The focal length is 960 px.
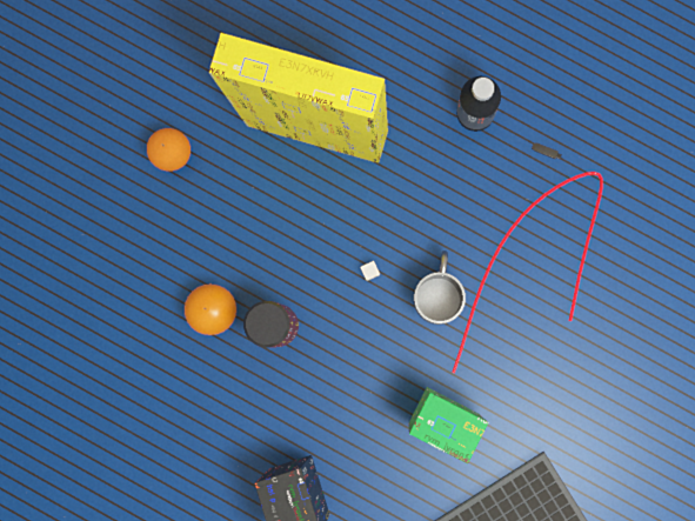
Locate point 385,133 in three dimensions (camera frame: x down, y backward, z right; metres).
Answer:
(-0.193, -1.458, 0.057)

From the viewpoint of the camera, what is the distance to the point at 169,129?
4.834 feet

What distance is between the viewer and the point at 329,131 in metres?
1.360

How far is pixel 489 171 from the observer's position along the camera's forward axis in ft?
4.882

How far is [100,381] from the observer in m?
1.494

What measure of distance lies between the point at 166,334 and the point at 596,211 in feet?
2.267

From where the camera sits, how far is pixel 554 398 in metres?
1.453

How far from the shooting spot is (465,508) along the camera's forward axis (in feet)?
4.701

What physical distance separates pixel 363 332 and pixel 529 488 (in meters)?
0.344

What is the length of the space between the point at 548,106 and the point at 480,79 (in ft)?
0.621

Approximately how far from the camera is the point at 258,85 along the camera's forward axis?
47.66 inches

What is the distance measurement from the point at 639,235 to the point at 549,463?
0.378m

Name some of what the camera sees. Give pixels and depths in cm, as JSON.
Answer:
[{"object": "can", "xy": [271, 325], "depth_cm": 136.5}, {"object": "box", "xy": [293, 502], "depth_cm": 130.9}]

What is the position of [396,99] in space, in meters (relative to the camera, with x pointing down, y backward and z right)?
(-0.253, -1.506, 0.078)

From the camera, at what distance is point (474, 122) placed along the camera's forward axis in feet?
4.719
